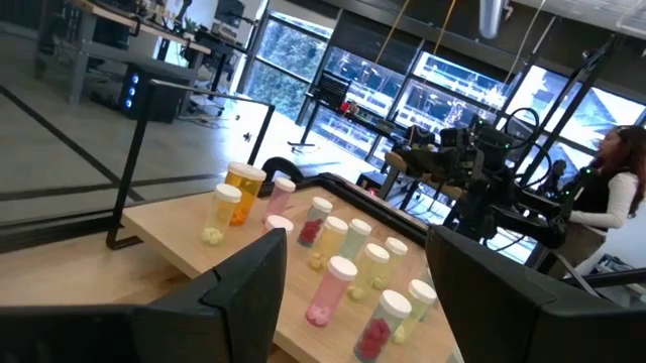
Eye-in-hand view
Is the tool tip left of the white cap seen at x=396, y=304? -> yes
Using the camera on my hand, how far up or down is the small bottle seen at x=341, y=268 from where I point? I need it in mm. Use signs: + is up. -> -109
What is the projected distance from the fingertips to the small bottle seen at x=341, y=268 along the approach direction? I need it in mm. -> 144
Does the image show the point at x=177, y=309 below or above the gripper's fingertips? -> below
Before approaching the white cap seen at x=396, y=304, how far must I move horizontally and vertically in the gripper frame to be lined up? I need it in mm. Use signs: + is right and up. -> (48, -130)
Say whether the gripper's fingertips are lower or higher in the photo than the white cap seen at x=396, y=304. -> higher
